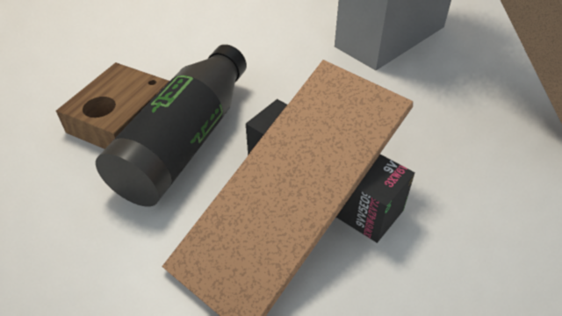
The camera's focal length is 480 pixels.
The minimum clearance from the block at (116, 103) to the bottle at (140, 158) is 8 mm.
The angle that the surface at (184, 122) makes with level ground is 45°.
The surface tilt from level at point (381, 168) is 0°.
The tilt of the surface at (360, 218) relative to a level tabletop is 90°.
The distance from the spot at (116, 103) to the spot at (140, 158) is 88 mm.
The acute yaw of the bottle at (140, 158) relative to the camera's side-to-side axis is 66°.
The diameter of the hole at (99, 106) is 24 mm.
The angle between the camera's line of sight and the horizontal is 47°.
